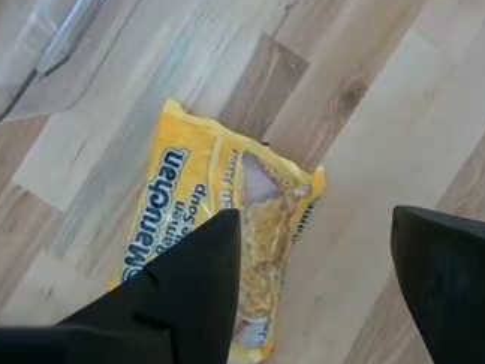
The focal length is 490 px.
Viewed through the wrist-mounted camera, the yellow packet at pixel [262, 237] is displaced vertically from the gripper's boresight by 10 cm down.
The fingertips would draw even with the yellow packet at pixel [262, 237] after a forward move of 17 cm.
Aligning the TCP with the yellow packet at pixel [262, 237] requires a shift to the left.
